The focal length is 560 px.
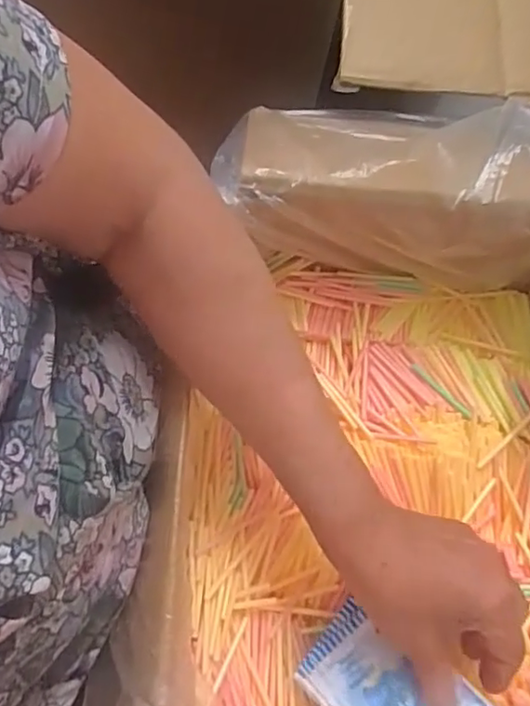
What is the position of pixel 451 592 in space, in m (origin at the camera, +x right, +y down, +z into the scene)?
(0.096, 0.120, 0.314)

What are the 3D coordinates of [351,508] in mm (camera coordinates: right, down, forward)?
(44, 77, 305)

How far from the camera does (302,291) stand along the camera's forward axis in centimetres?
45.2

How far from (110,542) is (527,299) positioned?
1.190 ft

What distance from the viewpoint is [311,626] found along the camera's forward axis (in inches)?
15.78

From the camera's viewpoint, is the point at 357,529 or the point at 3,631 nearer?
the point at 3,631

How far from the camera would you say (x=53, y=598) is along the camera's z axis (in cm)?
26.7

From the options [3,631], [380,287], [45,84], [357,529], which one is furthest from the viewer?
[380,287]

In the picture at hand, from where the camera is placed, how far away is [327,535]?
30.7 cm

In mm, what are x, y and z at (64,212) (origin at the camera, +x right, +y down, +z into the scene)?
(-92, -66, 248)

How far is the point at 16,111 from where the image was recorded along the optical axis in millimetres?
181

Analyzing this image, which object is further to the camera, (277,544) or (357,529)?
(277,544)

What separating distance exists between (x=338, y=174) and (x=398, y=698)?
0.320 metres

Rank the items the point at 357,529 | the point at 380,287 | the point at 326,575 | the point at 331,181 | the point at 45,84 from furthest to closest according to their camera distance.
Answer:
the point at 380,287 → the point at 326,575 → the point at 331,181 → the point at 357,529 → the point at 45,84

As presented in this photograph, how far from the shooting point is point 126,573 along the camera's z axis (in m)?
0.315

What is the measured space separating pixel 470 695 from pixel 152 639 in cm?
19.6

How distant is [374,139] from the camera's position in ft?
1.304

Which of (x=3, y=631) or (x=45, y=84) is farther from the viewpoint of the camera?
(x=3, y=631)

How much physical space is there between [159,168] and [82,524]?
0.164 meters

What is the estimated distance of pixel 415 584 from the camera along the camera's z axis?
311 millimetres

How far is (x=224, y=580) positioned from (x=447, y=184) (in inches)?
11.61

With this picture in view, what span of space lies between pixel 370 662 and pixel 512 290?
0.293 meters

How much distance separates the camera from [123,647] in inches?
12.35
